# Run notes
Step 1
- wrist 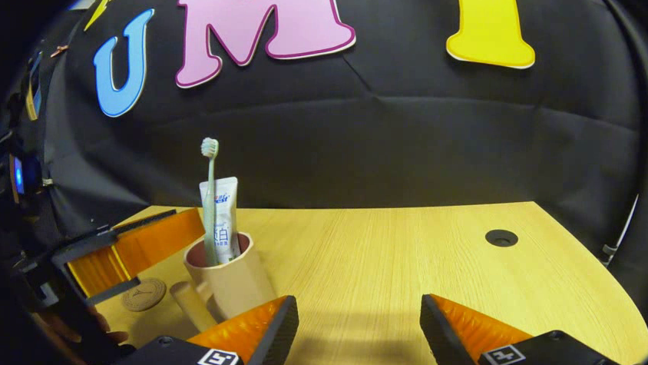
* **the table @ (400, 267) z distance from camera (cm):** 27.4
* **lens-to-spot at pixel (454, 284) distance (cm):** 21.9
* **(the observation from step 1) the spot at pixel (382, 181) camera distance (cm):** 44.5
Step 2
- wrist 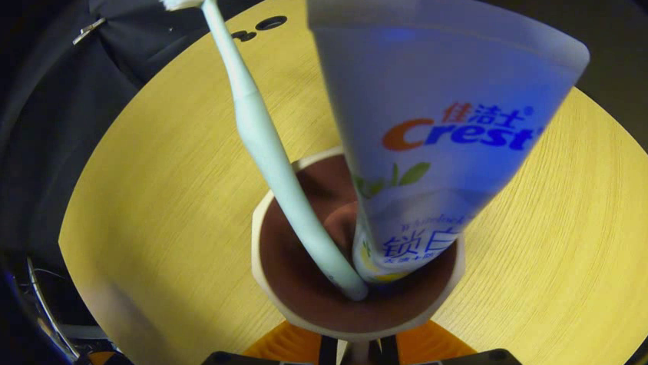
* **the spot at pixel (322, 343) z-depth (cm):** 8.4
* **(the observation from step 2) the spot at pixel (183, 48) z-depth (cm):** 49.1
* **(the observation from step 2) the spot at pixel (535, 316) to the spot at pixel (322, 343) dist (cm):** 18.0
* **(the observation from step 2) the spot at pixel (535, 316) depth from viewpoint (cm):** 11.5
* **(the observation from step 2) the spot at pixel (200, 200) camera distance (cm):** 21.9
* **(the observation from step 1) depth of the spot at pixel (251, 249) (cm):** 21.9
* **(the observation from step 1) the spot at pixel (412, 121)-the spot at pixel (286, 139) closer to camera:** spot at pixel (412, 121)
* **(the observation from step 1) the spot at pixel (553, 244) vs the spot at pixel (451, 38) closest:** spot at pixel (553, 244)
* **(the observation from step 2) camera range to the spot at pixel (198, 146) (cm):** 24.7
